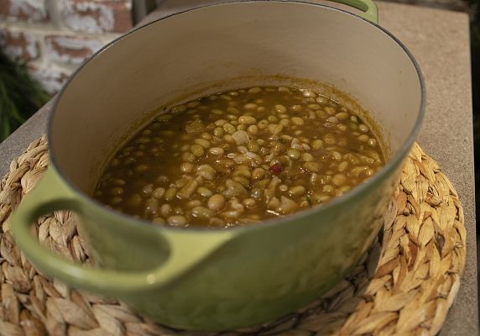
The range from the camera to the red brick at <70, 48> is 126.5 cm.
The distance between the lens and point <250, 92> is 90.9 cm.
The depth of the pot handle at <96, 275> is 58.2 cm.
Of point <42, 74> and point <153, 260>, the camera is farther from point <42, 74>.
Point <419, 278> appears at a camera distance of 72.1 cm.
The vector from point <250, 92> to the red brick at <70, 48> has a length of 44.3 cm.
